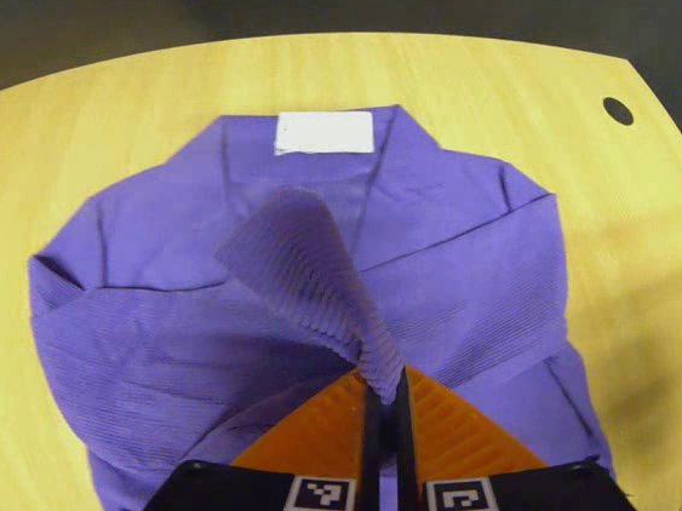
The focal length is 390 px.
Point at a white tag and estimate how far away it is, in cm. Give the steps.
Location: (314, 131)
Edge pixels: (276, 133), (372, 133)
Size in pixels = 372 - 276 = 96 px
Actual size ≈ 9.2 cm
Distance from the camera = focal length × actual size / size in pixels = 390 × 9.2 / 96 = 37.4 cm
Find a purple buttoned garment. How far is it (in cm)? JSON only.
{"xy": [189, 343], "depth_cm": 23.6}
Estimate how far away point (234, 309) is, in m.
0.255
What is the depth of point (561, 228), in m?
0.333
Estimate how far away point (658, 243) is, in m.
0.368
